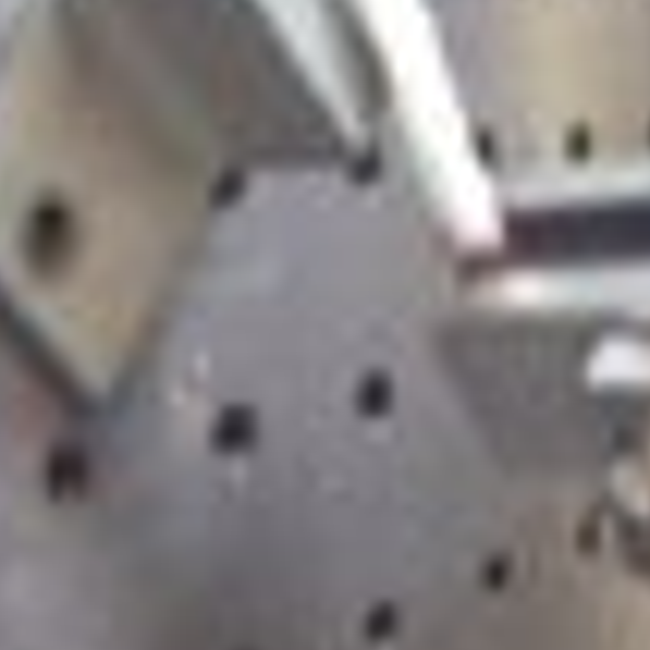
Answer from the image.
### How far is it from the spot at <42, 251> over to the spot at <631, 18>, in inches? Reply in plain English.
Straight-line distance, the spot at <42, 251> to the spot at <631, 18>: 4.6 inches.

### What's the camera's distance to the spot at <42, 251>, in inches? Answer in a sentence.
The depth at the spot at <42, 251> is 6.0 inches.

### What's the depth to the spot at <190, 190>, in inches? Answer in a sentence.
The z-distance from the camera to the spot at <190, 190> is 6.1 inches.

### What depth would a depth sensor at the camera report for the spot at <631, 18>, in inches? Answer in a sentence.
The spot at <631, 18> lies at roughly 8.7 inches from the camera.

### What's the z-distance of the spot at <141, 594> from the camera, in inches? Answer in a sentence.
From the lens, the spot at <141, 594> is about 6.1 inches away.

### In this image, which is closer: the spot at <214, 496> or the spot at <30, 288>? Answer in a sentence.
Of the spot at <214, 496> and the spot at <30, 288>, nearest the camera position is the spot at <30, 288>.

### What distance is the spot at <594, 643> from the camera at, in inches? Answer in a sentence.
From the viewpoint of this photo, the spot at <594, 643> is 8.6 inches away.

